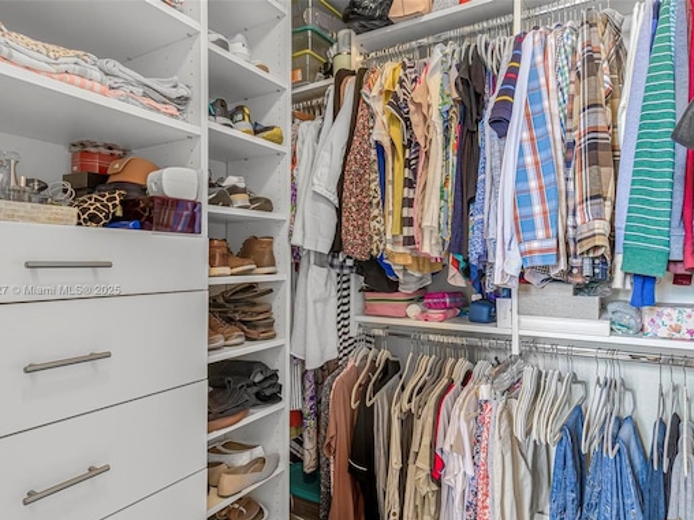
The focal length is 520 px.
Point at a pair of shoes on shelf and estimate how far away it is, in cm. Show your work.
Position in the image: (242, 120)
Endpoints: (208, 107), (283, 139)
Size in the image = sqrt((283 - 208)^2 + (139 - 107)^2) = 82 px
Real size ≈ 26.6 cm
Distance from the camera = focal length * real size / size in the image = 520 * 26.6 / 82 = 168.7 cm
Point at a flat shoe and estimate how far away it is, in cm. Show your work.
Position in the image: (246, 475)
Endpoints: (217, 490), (278, 459)
Size in the image = sqrt((278 - 217)^2 + (490 - 459)^2) = 68 px
Real size ≈ 21.0 cm
Distance from the camera = focal length * real size / size in the image = 520 * 21.0 / 68 = 160.6 cm
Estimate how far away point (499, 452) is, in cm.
150.6
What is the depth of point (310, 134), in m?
1.87
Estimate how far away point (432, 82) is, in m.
1.56
